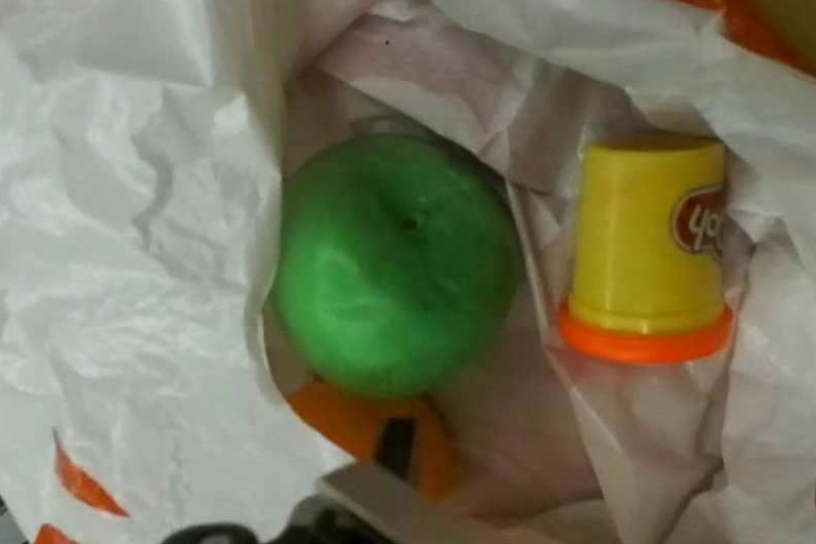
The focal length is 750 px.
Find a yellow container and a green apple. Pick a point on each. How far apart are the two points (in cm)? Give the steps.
Yellow container: at (641, 242), depth ≈ 19.1 cm
Green apple: at (397, 264), depth ≈ 19.5 cm
Difference across the image ≈ 6.3 cm
Depth difference = 19.5 − 19.1 = 0.4 cm
Total distance = √(difference across the image² + depth difference²) = √(6.3² + 0.4²) = 6.3 cm
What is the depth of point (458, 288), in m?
0.203
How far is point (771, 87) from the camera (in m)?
0.155
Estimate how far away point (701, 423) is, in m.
0.255
